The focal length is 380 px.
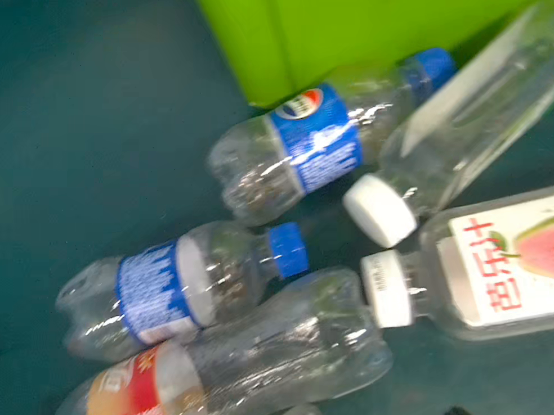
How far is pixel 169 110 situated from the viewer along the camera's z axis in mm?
314

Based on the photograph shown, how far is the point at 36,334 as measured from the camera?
275mm

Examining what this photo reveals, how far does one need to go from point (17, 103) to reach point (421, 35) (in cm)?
35.6

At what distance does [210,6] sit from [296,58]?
6.3 centimetres

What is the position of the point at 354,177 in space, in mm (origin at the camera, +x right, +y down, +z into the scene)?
(52, -18, 268)

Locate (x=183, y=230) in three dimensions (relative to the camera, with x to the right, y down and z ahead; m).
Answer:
(-0.072, 0.017, 0.280)

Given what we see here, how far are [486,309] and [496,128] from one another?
0.09 meters

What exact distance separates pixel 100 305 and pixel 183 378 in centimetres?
6.5

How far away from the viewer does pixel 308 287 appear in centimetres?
20.8

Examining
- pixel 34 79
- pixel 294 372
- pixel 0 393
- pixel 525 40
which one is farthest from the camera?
pixel 34 79

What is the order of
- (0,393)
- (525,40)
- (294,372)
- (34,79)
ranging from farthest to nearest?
(34,79) > (0,393) > (525,40) > (294,372)

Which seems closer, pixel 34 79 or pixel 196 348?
pixel 196 348

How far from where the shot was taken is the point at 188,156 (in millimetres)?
299

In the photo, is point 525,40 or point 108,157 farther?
point 108,157

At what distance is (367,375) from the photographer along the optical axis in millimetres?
202

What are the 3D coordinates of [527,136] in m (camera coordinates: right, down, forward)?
(0.161, -0.042, 0.264)

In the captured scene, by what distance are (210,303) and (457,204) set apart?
0.17 meters

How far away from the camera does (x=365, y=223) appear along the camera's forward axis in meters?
0.22

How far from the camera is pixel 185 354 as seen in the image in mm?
201

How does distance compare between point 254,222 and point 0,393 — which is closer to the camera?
point 254,222

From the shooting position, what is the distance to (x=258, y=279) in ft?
0.72

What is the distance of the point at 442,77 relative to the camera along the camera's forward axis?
0.779 ft

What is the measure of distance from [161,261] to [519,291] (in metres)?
0.18
